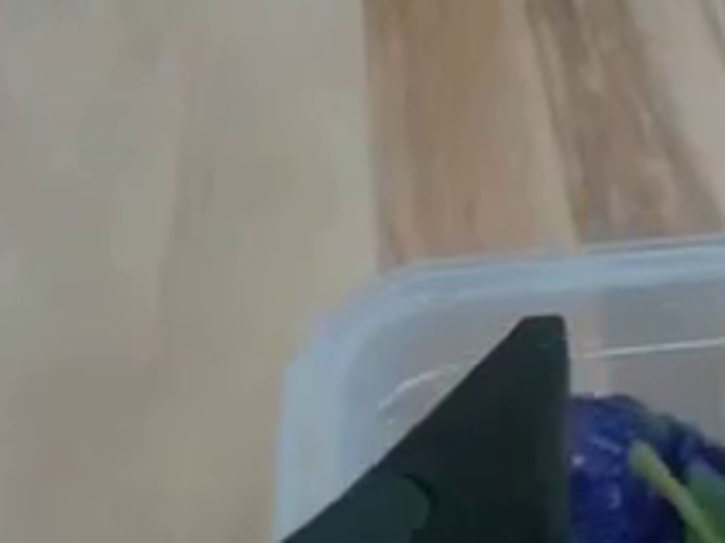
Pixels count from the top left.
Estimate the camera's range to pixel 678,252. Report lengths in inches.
6.6 in
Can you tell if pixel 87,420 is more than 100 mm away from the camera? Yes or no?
yes
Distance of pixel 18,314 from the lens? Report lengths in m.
0.236 m
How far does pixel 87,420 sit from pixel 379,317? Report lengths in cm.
7.8 cm
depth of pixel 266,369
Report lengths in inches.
8.8 in
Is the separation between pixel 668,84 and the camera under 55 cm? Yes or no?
yes
